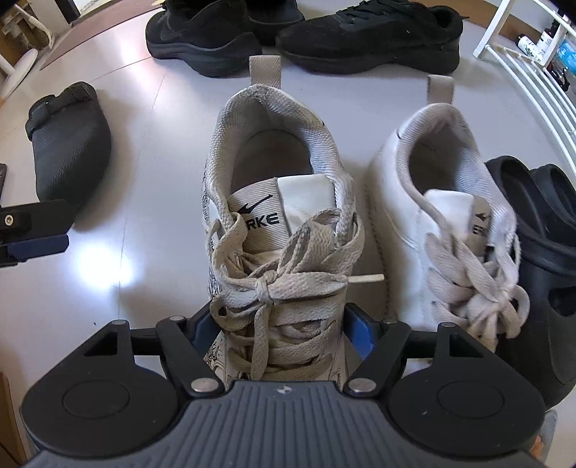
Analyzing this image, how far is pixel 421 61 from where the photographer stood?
28.8 cm

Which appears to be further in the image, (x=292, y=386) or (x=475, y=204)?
(x=475, y=204)

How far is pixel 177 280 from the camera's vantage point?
23.3 centimetres

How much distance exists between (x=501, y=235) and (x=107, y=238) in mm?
352

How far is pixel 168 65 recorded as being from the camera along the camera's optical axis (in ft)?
1.101

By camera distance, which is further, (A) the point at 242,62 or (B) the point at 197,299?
(A) the point at 242,62

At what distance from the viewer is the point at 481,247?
12.5 cm

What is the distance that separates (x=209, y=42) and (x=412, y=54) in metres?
0.280

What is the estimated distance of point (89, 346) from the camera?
66mm

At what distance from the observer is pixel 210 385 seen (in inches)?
2.22

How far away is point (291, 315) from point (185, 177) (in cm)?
21.9

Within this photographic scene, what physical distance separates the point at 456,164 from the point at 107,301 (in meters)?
0.346

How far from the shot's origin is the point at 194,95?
305 millimetres

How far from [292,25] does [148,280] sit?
14.49 inches

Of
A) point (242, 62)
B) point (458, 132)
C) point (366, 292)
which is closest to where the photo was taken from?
point (458, 132)

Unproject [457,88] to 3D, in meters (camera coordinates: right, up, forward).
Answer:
(0.265, 0.243, 0.298)

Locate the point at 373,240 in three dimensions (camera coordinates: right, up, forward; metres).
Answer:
(0.078, 0.003, 0.233)

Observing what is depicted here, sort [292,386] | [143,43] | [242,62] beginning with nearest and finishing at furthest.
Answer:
[292,386] → [242,62] → [143,43]

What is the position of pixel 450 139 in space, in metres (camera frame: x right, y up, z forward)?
(0.121, 0.077, 0.160)

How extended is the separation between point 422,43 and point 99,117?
0.440 metres

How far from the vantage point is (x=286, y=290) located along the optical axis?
0.101 meters

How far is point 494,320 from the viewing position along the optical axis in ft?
0.352

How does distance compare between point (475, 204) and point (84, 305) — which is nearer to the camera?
point (475, 204)
